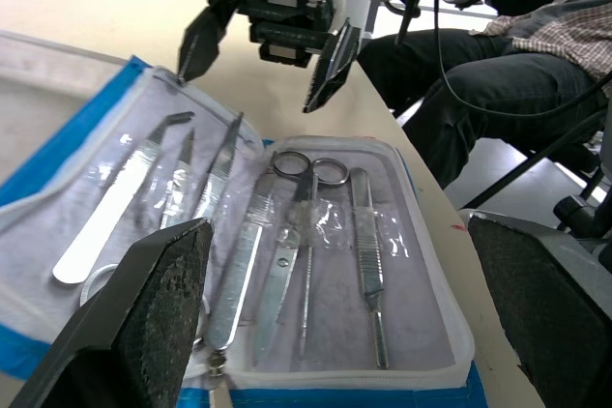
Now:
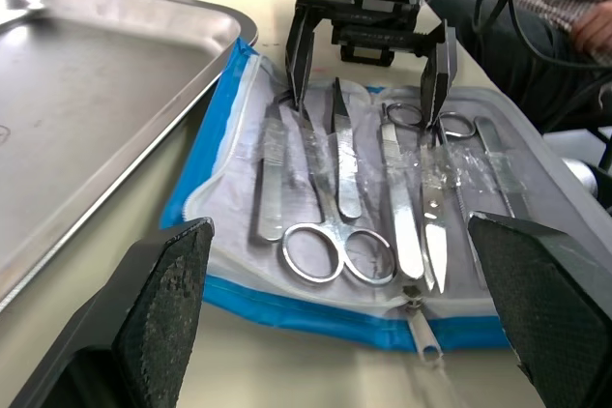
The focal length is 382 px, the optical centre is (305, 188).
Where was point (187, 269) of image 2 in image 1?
on the gripper
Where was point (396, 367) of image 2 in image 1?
out of view
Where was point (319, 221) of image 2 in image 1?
hidden
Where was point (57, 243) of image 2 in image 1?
out of view
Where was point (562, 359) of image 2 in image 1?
on the gripper
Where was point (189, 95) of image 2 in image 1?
hidden
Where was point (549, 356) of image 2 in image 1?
on the gripper
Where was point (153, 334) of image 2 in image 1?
on the gripper
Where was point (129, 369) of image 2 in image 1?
on the gripper
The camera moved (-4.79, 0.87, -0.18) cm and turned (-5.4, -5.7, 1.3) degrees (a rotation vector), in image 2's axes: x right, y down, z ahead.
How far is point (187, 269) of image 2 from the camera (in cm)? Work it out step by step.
In image 1: it moves with the camera, so can't triangulate
Depth: about 8.2 cm
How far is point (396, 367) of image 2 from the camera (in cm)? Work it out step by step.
In image 1: out of view, so can't triangulate
Depth: about 12.7 cm
